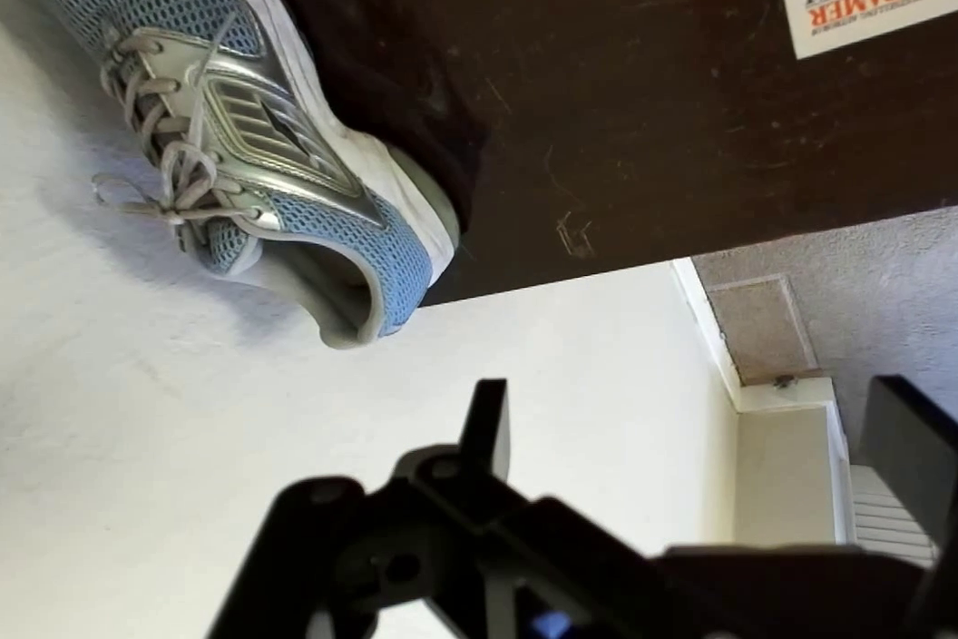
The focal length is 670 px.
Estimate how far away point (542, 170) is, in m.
0.388
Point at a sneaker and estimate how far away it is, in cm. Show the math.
Pixel: (302, 215)
Edge pixels: (151, 214), (316, 72)
Apparent span = √((316 - 151)² + (214 - 72)²) = 218 px
Actual span ≈ 11.2 cm
Depth = focal length × actual span / apparent span = 670 × 11.2 / 218 = 34.4 cm
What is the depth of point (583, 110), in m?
0.355
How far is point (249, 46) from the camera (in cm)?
31.2
